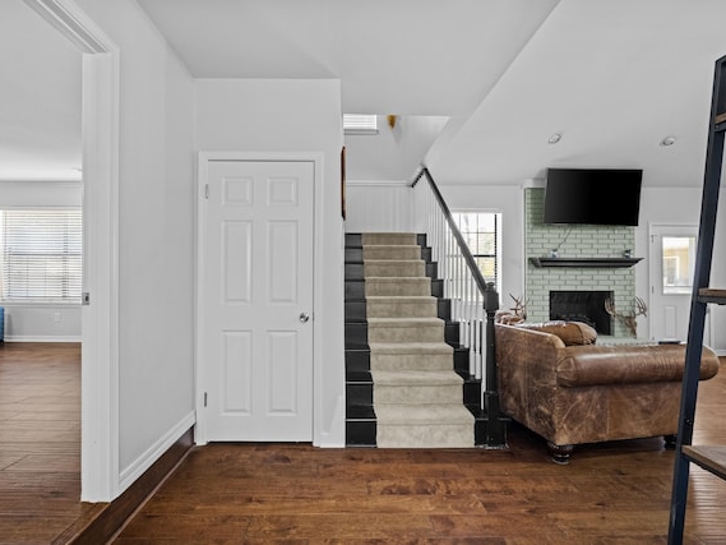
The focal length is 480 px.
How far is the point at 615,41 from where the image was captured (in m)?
4.57

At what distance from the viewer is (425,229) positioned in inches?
233

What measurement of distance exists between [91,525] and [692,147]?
26.2 ft

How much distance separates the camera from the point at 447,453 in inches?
130

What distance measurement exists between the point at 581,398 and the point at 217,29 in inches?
125

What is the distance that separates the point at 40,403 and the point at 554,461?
403 centimetres

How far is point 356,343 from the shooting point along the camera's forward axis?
4152mm

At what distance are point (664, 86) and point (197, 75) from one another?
509 centimetres

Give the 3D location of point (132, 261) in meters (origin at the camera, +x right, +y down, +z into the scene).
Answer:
(-1.21, -0.06, 2.48)

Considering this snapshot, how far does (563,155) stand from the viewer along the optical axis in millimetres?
6868

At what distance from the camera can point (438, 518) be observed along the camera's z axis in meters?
2.42

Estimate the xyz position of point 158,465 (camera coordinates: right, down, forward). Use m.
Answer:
(-1.18, 1.12, 2.75)

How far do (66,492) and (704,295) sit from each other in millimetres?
2836

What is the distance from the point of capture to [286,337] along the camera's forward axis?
3.44 metres

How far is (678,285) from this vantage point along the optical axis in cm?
783

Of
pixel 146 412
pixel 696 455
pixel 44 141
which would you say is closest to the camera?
pixel 696 455

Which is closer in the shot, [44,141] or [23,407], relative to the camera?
[23,407]

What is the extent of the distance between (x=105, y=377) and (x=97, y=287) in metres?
0.42

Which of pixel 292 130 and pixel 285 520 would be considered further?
pixel 292 130

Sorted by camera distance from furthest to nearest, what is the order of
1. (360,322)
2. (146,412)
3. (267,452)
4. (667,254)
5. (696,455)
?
1. (667,254)
2. (360,322)
3. (267,452)
4. (146,412)
5. (696,455)

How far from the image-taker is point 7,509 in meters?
2.18

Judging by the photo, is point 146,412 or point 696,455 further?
point 146,412

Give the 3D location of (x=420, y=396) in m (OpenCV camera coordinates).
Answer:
(0.44, 0.94, 3.68)
